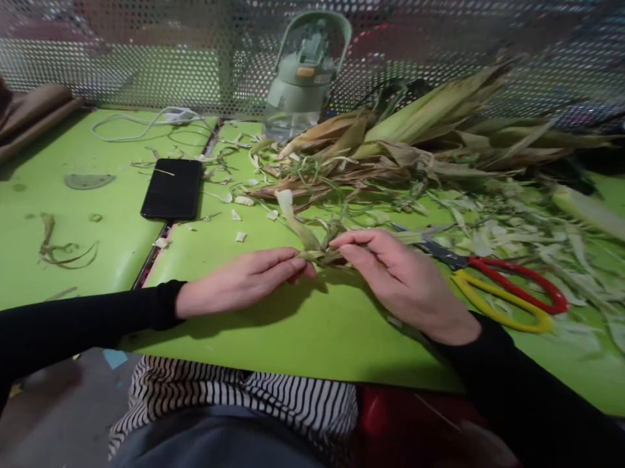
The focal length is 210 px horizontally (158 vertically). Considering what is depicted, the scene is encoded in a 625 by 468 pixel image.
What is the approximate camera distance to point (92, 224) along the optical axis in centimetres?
20.9

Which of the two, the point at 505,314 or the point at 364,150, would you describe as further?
the point at 364,150

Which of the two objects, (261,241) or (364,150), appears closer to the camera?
(261,241)

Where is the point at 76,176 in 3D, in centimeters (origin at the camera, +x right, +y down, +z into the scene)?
(-39.1, -13.1, 23.8)

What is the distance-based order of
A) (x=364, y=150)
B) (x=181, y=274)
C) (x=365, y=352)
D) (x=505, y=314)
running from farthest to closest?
(x=364, y=150)
(x=505, y=314)
(x=365, y=352)
(x=181, y=274)

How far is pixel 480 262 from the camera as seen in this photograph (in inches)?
14.35

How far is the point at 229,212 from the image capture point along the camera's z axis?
0.962 ft

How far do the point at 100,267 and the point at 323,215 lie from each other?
327 millimetres

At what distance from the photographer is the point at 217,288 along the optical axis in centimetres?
15.6

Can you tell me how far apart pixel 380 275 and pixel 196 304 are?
0.159m

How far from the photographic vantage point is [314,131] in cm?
35.8

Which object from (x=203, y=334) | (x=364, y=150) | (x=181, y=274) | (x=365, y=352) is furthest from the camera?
(x=364, y=150)

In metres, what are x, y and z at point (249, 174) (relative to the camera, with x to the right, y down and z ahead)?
(-0.112, -0.143, 0.354)

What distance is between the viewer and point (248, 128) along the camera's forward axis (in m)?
0.443

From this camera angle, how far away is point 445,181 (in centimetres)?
46.6

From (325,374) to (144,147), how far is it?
0.542 metres

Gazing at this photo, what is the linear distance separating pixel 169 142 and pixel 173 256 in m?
0.331

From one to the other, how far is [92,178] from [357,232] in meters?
0.418

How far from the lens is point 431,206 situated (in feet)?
1.432

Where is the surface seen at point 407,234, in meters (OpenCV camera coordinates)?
(0.086, 0.000, 0.248)

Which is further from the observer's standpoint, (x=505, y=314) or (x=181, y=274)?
(x=505, y=314)

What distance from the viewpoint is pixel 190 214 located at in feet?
0.875

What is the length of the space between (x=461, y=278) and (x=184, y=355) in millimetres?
353
